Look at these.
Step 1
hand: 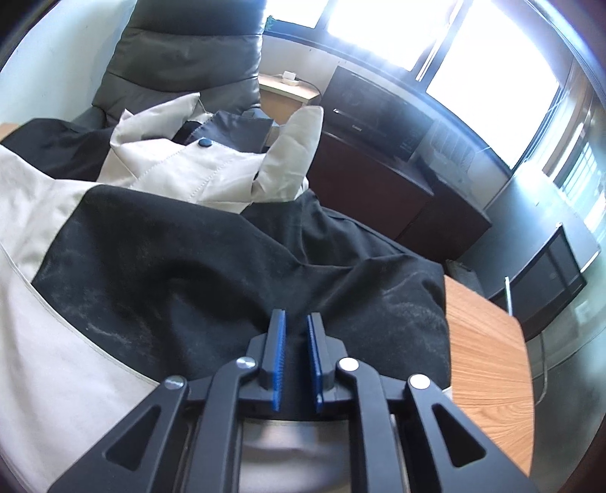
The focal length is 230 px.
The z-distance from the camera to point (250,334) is 0.12m.
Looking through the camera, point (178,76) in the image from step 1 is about 0.55m away.
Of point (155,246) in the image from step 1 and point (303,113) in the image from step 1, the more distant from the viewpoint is point (303,113) in the image from step 1.
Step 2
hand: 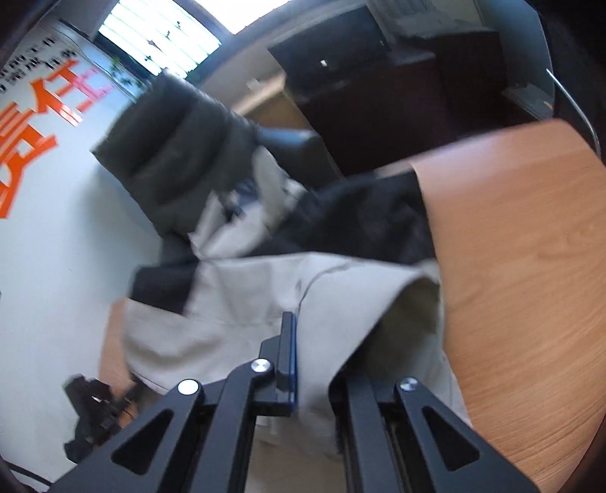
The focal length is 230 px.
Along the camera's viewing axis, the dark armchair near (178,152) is 0.82m out.
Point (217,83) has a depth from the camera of 1.17m.
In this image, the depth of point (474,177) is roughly 0.18m.
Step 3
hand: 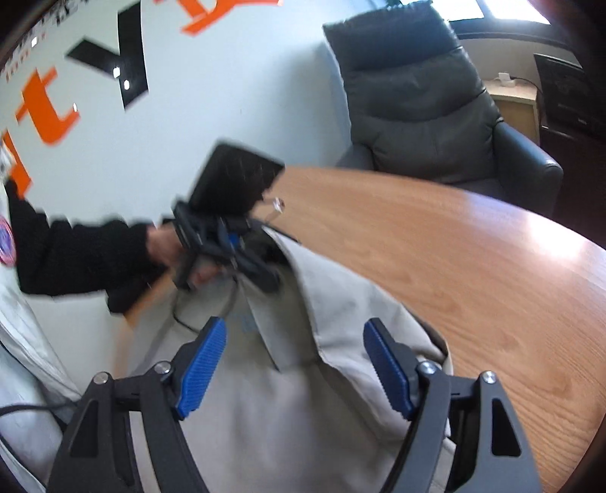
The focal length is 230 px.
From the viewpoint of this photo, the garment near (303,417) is 0.14m away.
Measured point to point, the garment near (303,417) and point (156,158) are 0.95m apart.
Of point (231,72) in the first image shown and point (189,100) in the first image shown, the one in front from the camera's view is point (189,100) in the first image shown.
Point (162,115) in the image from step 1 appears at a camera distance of 0.20m.
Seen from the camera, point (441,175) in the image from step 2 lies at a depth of 0.21m.
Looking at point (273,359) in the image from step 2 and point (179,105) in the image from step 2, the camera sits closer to point (273,359) in the image from step 2.
